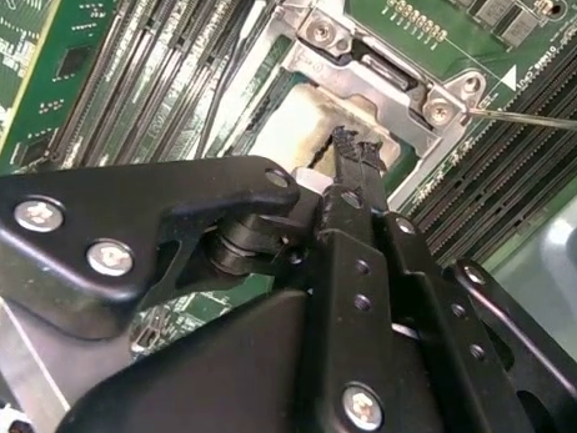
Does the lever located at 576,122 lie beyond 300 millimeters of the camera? no
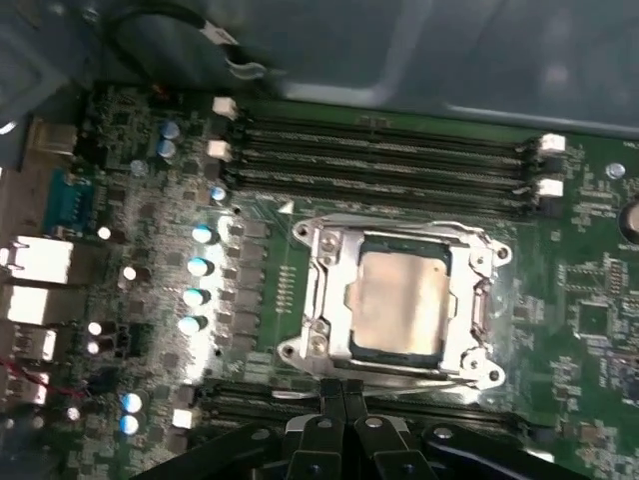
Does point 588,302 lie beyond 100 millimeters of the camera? yes
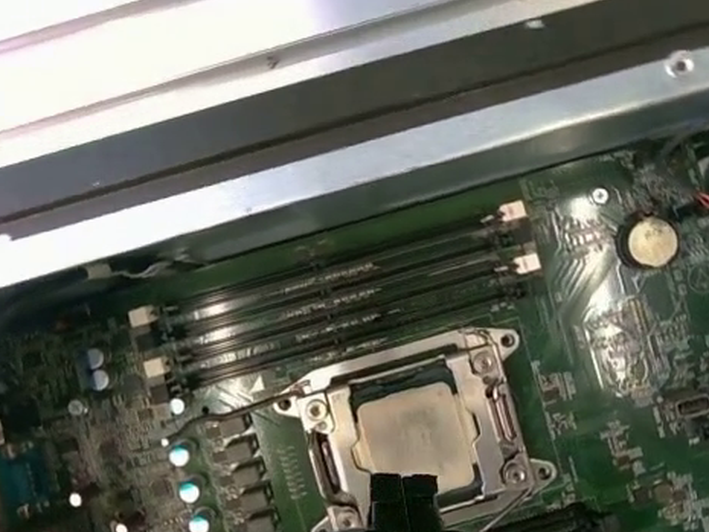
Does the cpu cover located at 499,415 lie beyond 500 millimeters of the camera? no
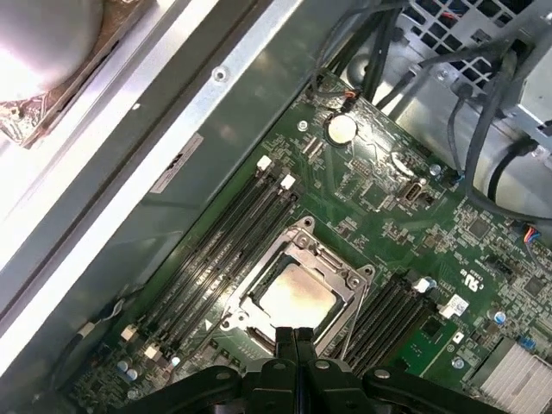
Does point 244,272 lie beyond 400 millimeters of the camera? no
